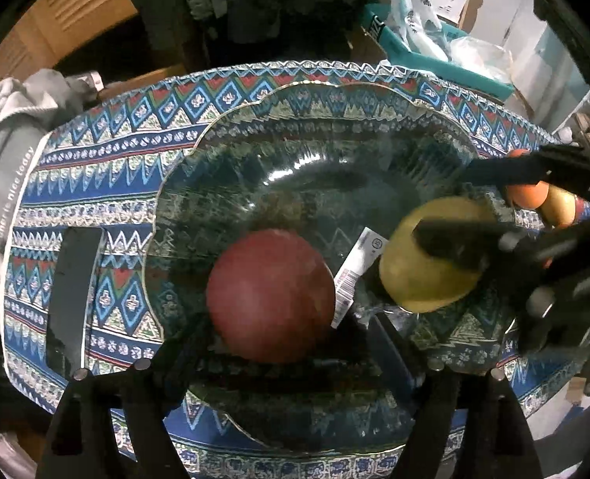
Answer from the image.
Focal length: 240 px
<question>In terms of distance from the camera, by what margin does the patterned cloth @ 106,152 exceed the red apple @ 270,296?</question>
<answer>3.8 in</answer>
<question>Which has the larger depth value, the spot at pixel 466,257 or the spot at pixel 151,73?</question>
<answer>the spot at pixel 151,73</answer>
<question>Range to the spot at pixel 355,303?</question>
<answer>6.2 in</answer>
<question>Tell me how far into the scene the white label @ 358,273 sits, measured from the camera.</question>
<answer>6.4 in</answer>
<question>Can you see whether the spot at pixel 350,158 or the spot at pixel 166,88 is farther from the camera?</question>
<answer>the spot at pixel 166,88</answer>
<question>For my depth test, please say which of the spot at pixel 118,336 and the spot at pixel 403,394 is the farther object.</question>
<answer>the spot at pixel 118,336</answer>
